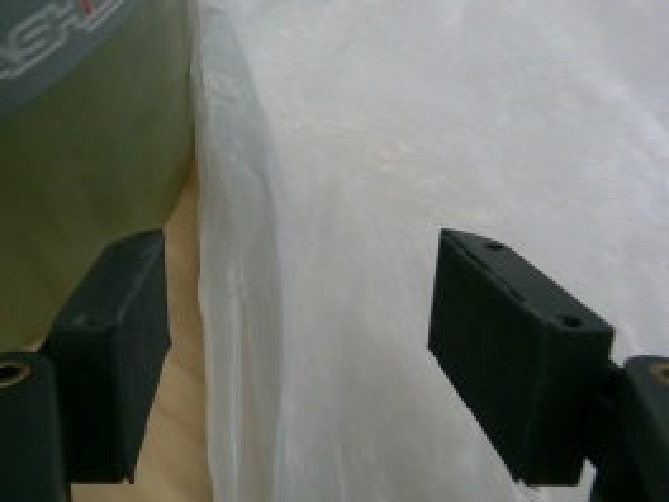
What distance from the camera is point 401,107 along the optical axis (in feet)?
0.622

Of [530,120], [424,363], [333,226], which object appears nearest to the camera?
[424,363]

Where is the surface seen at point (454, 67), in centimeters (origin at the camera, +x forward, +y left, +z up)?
(20.3, -4.2, 6.6)

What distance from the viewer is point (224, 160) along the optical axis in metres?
0.169

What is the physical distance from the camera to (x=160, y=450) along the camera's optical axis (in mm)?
123

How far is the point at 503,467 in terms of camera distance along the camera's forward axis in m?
0.129

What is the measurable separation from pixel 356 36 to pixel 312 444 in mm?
150

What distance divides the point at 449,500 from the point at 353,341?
0.134 ft

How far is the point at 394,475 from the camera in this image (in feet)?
0.412

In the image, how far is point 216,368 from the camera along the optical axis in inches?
5.29

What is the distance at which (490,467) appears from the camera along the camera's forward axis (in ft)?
0.423

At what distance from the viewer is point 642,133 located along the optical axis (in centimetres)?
19.1

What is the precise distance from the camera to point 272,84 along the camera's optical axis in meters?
0.192

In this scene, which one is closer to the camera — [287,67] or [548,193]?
[548,193]

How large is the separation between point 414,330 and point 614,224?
0.069m

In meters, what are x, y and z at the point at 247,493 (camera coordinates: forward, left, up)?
(0.120, 0.019, -0.053)

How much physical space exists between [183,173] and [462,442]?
0.348ft

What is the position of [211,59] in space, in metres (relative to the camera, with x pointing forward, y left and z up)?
(0.196, 0.045, 0.070)

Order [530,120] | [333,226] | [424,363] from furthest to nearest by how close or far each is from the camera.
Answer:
1. [530,120]
2. [333,226]
3. [424,363]

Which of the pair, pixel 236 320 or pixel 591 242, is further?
pixel 591 242

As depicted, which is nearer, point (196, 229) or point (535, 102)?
point (196, 229)

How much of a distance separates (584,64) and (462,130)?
5.9cm

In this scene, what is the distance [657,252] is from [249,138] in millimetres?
121
